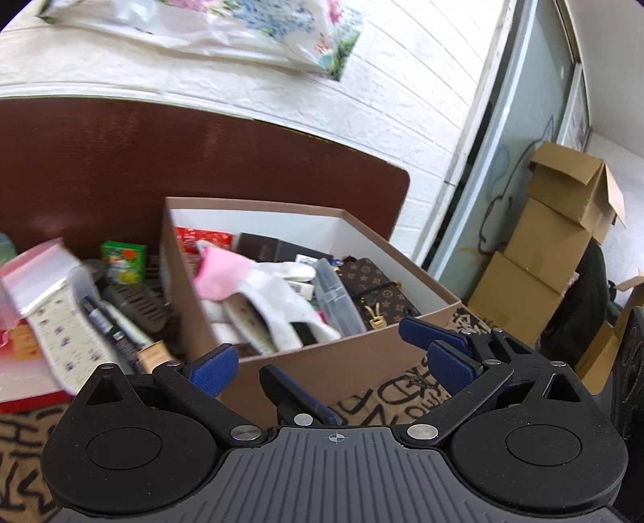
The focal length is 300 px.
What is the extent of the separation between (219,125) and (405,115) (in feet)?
1.30

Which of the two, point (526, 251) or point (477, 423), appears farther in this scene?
point (526, 251)

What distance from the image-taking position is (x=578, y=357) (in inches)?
56.36

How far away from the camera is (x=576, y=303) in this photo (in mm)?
1452

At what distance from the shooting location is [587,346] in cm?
138.1

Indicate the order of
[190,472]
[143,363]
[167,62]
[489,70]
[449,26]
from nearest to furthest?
[190,472] < [143,363] < [167,62] < [449,26] < [489,70]

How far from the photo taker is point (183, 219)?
0.35 metres

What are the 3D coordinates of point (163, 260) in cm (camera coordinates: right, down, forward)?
(-21.4, -1.6, 33.5)

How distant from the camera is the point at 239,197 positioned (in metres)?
0.41

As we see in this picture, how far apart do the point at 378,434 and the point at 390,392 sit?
0.32m

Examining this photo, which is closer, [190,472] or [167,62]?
[190,472]

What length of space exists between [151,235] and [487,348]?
399mm

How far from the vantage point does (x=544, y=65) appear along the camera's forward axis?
2.566ft

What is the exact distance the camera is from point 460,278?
111.9 cm

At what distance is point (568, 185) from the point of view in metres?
0.85

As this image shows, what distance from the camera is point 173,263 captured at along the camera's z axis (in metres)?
0.28

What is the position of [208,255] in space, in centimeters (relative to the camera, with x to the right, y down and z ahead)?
(-13.3, -1.9, 30.0)

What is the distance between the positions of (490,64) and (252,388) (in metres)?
0.92

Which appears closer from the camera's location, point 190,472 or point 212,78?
point 190,472

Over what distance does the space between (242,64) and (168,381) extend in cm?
41.4

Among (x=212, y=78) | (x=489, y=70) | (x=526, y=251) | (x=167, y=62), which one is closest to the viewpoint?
(x=167, y=62)

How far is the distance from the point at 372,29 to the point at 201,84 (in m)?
0.32

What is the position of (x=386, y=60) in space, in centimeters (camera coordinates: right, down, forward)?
(9.6, -39.7, 45.3)
